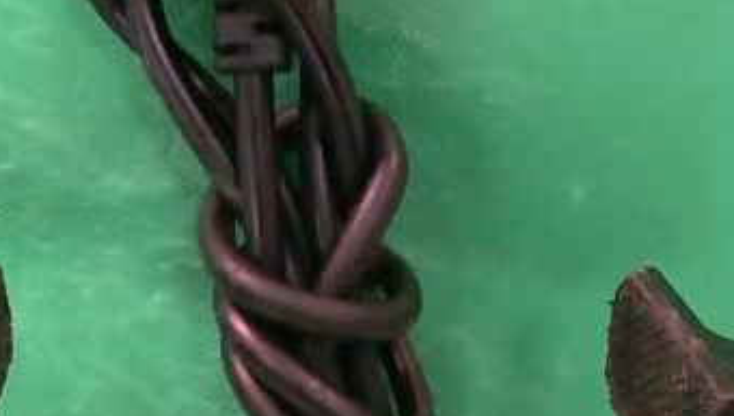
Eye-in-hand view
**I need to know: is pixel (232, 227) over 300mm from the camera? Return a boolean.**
false

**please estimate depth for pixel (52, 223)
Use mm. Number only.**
193

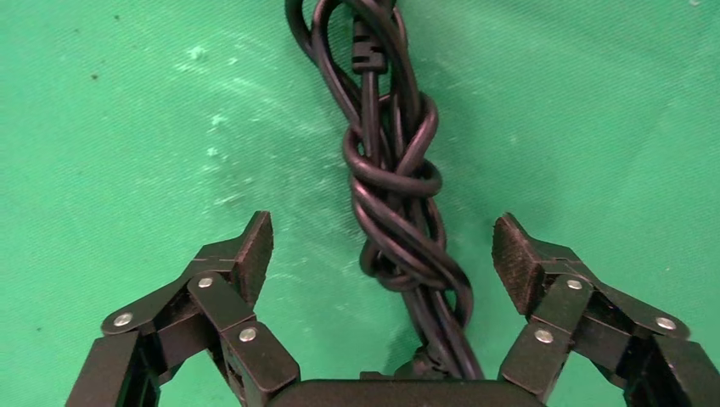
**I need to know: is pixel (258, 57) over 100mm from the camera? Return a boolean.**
true

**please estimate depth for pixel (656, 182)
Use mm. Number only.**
170

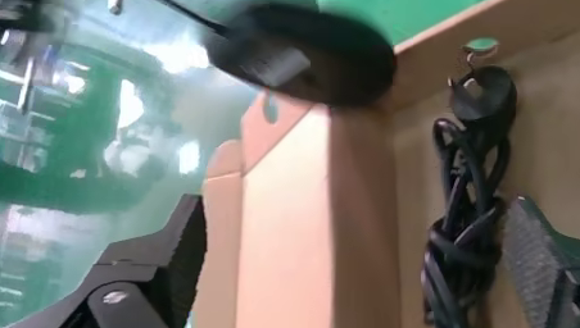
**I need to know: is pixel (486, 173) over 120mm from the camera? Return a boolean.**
true

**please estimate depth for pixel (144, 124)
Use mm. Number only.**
2421

